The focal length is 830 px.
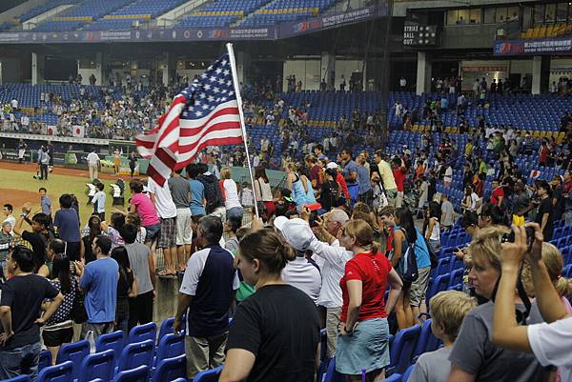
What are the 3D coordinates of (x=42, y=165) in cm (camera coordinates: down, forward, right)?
(-95, 3067, -903)

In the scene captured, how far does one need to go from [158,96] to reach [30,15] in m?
14.6

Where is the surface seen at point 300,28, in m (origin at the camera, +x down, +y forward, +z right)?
(-5.32, 26.98, 0.48)

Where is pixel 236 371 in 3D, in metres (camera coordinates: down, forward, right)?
(0.77, 3.51, -0.21)

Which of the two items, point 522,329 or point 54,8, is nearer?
point 522,329

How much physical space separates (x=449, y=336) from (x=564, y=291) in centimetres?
80

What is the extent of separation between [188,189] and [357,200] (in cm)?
441

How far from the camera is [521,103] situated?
104ft

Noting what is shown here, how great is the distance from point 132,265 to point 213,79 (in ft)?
6.27

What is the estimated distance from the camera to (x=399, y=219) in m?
8.12

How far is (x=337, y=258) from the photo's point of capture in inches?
254

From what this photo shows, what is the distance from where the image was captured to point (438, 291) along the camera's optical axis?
29.1 ft

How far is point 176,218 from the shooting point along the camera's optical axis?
10.8 metres

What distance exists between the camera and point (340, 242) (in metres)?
6.18

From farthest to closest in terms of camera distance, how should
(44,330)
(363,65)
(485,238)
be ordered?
(363,65), (44,330), (485,238)

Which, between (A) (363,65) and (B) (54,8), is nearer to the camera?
(A) (363,65)

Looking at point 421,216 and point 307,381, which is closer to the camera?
point 307,381

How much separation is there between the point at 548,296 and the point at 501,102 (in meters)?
30.4

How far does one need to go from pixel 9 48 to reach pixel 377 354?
1873 inches

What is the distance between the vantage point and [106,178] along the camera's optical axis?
31.1 meters

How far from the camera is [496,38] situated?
33.4 metres

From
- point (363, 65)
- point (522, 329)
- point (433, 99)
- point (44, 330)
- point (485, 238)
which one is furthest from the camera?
point (433, 99)

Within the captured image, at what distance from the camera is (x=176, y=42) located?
140 feet
